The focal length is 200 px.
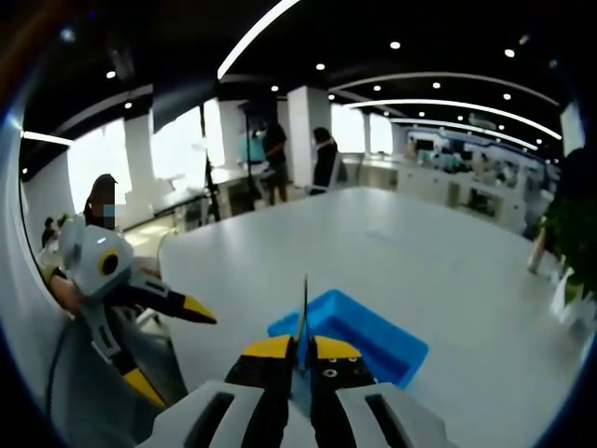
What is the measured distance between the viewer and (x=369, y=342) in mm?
245

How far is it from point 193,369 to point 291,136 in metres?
4.257

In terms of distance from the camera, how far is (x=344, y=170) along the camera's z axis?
1702 millimetres

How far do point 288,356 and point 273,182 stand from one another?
8.298 ft

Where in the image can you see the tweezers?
(304,313)

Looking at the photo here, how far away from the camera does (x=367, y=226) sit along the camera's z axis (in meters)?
0.626

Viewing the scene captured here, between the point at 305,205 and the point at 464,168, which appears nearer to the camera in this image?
the point at 305,205

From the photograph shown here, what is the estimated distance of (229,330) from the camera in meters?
0.282

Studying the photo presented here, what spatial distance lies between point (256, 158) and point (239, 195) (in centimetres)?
85.8

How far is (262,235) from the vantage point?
0.601 meters

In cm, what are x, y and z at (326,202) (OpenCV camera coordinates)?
(11.1, -16.9, 88.6)

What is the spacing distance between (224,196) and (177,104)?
6.931ft

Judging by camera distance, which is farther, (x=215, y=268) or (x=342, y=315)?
(x=215, y=268)

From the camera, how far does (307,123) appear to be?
337.3 cm

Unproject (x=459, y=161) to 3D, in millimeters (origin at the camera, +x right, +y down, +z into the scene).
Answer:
(3591, -1784, 3190)

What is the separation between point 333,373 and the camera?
0.066 meters

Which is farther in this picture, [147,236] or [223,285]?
[147,236]

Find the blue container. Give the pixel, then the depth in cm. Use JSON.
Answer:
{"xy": [350, 336], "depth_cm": 26.1}

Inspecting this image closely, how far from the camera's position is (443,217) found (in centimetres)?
69.2
